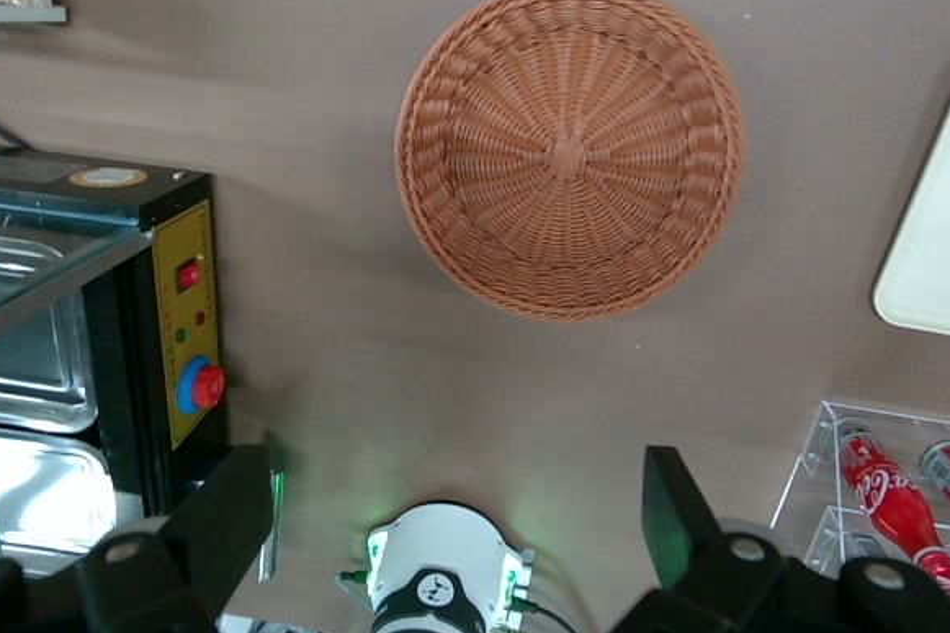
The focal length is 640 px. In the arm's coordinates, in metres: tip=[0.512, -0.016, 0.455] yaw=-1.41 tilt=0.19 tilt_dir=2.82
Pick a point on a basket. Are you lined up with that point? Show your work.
Basket: pixel (573, 149)
Going straight down, the gripper lands at: (535, 154)
Offset right in the picture: about 0.034 m
Offset up in the picture: about 0.005 m
Picture right, in the arm's axes = (cos(yaw), sin(yaw)) = (cos(-1.41), sin(-1.41)) = (0.160, -0.987)
Picture up, in the arm's axes = (-sin(yaw), cos(yaw)) = (0.987, 0.160)
Move = offset right * picture right + offset up * picture up = 0.034 * (0.160, -0.987) + 0.005 * (0.987, 0.160) = (0.010, -0.033) m
New position = tip + move = (0.512, -0.016) + (0.010, -0.033) = (0.522, -0.049) m
Length of the move = sqrt(0.010^2 + (-0.033)^2) = 0.034 m
Lined up (within 0.02 m)? 0.034 >= 0.02, so no
